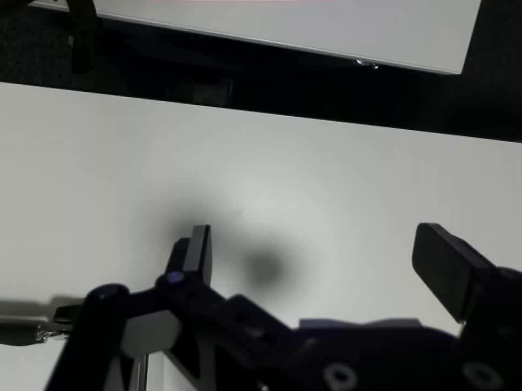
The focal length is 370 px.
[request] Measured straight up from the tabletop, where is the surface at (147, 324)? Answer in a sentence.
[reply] It's 0.332 m up.
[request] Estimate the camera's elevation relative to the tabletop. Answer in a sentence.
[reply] The camera is at 0.426 m.
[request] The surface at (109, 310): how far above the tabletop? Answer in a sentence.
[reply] Its height is 0.334 m.
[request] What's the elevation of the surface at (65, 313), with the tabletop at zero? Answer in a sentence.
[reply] It's 0.023 m up.
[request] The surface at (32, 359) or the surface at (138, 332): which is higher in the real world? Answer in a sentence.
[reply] The surface at (138, 332) is higher.
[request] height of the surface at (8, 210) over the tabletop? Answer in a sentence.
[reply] Its height is 0.000 m.
